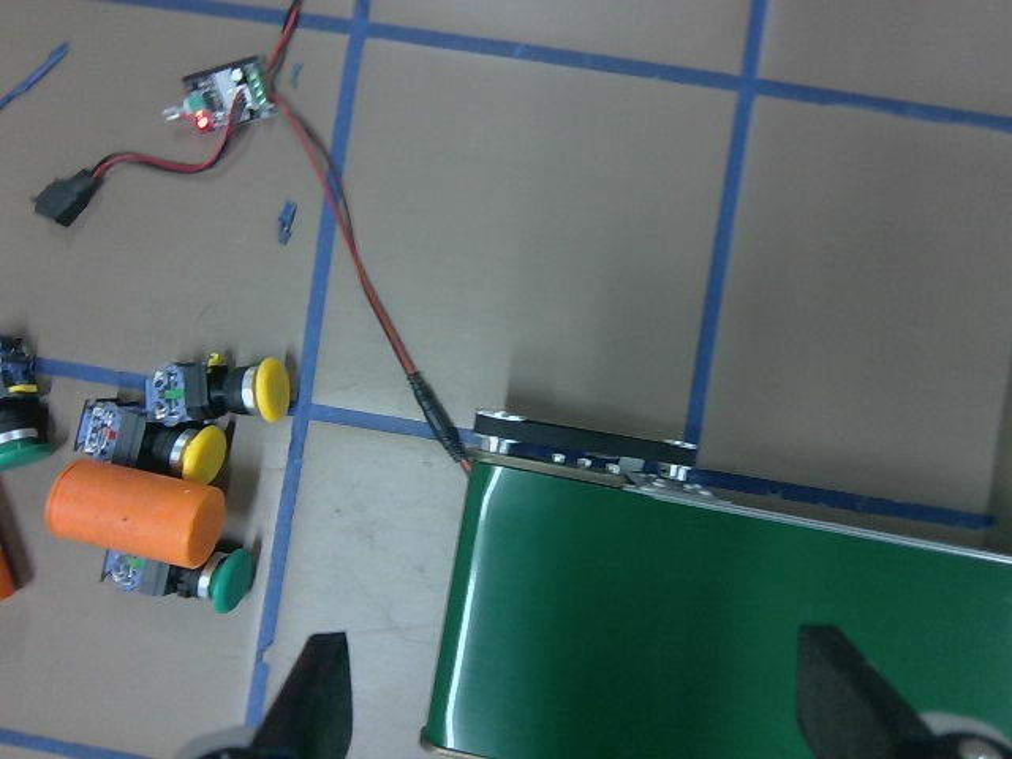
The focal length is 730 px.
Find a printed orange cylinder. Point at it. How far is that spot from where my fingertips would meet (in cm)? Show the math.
Where the fingertips would meet: pixel (567, 645), depth ≈ 16.0 cm
Printed orange cylinder: pixel (114, 506), depth ≈ 39.4 cm
Forward = object depth - fingertip depth = 39.4 - 16.0 = 23.4 cm
Right of the fingertips ≈ -22.5 cm
Down from the fingertips ≈ 1.0 cm
Straight-line distance = √(forward² + right² + down²) = √(23.4² + (-22.5)² + 1.0²) = 32.5 cm
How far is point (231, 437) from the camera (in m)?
0.46
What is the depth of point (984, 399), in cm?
44.2
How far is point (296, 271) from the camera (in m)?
0.46
